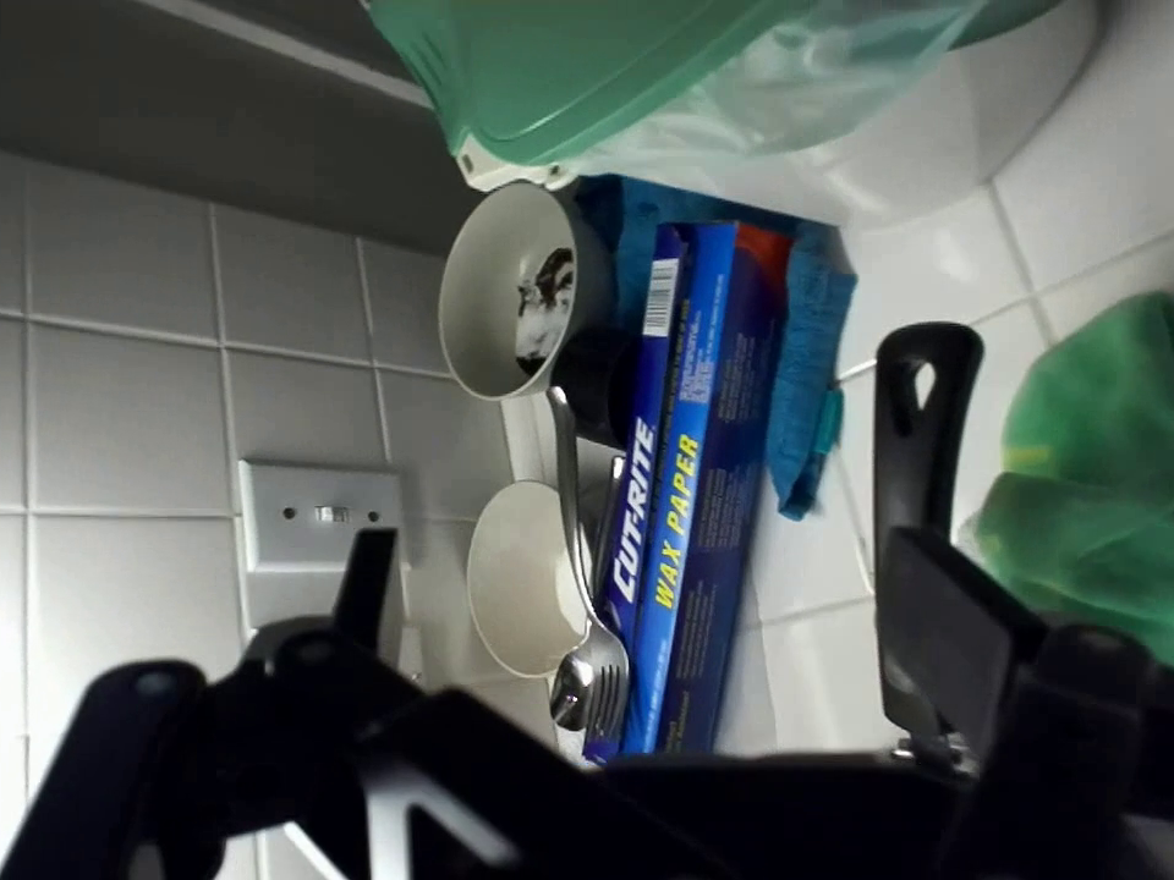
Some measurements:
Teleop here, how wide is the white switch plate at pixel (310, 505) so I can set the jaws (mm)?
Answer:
65 millimetres
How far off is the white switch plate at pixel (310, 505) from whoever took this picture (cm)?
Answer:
56.1 centimetres
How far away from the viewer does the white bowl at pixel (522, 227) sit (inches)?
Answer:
25.1 inches
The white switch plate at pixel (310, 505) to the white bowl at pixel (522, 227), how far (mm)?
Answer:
248 millimetres
